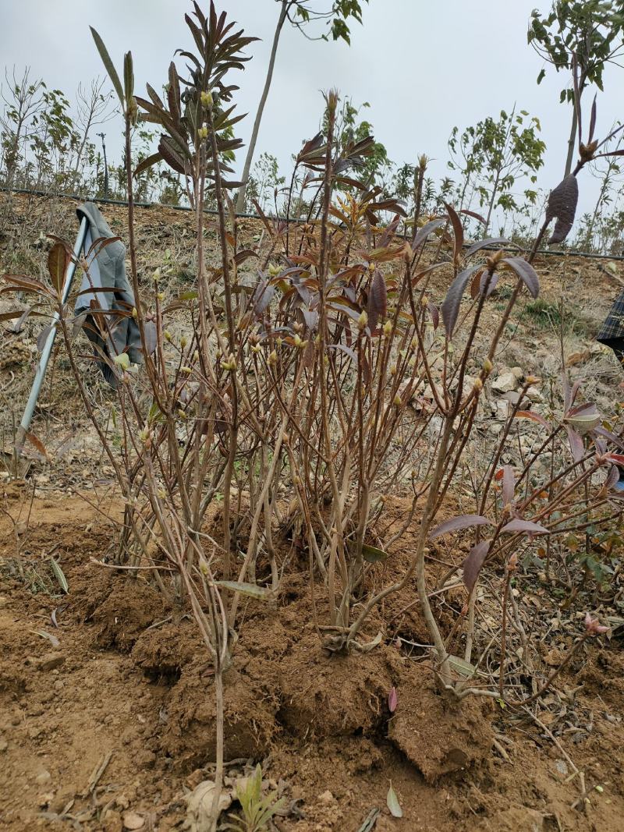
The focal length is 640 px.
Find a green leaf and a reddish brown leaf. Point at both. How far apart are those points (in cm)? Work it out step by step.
Green leaf: pixel (108, 64), depth: about 77.8 cm
Reddish brown leaf: pixel (455, 299), depth: about 75.5 cm
Difference across the image: about 50.4 cm
Depth difference = 77.8 - 75.5 = 2.3 cm
Distance = sqrt(difference across the image^2 + depth difference^2) = sqrt(50.4^2 + 2.3^2) = 50.5 cm
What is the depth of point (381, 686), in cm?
105.5
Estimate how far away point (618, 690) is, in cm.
123.5
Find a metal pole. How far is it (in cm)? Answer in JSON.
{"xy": [49, 341], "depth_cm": 237.6}
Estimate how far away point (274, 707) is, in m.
1.045
